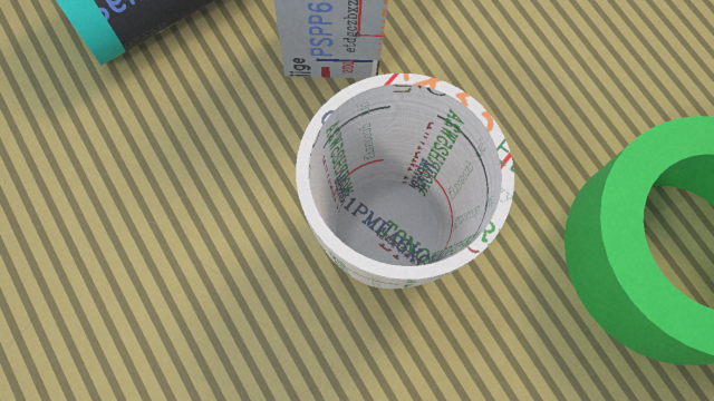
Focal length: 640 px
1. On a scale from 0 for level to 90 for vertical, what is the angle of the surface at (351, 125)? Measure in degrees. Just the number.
84
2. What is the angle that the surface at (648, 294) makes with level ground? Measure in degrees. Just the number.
0
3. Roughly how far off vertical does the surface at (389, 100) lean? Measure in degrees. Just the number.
4
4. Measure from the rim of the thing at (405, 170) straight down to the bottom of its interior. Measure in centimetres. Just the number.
8.8
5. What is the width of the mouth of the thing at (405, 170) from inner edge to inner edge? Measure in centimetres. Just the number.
7.5
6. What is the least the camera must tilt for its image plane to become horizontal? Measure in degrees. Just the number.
17
